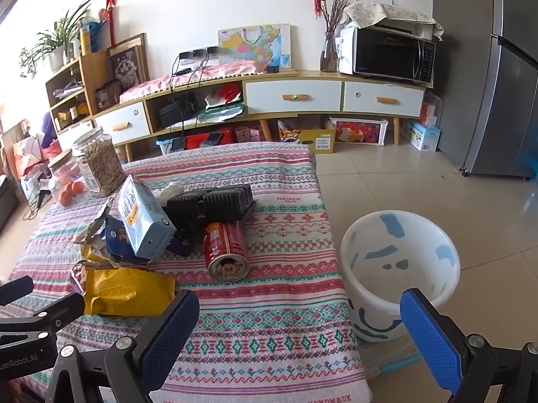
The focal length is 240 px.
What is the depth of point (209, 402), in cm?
16.3
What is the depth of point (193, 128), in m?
1.11
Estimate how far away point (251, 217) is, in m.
0.35
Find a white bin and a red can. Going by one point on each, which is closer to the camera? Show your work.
White bin: at (391, 251), depth ≈ 43.6 cm
Red can: at (224, 244), depth ≈ 25.0 cm
Comparison: 25.0 < 43.6
Answer: red can
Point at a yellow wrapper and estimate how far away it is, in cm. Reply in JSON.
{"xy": [124, 292], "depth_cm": 20.3}
